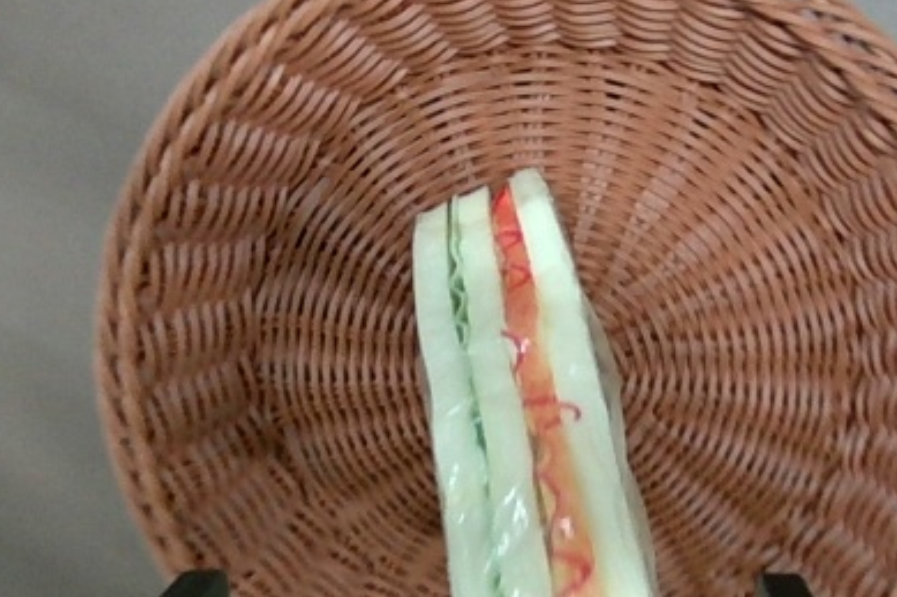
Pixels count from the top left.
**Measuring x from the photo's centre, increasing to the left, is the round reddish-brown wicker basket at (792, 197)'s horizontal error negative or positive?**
negative

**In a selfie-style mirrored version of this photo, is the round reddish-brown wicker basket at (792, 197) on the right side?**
no

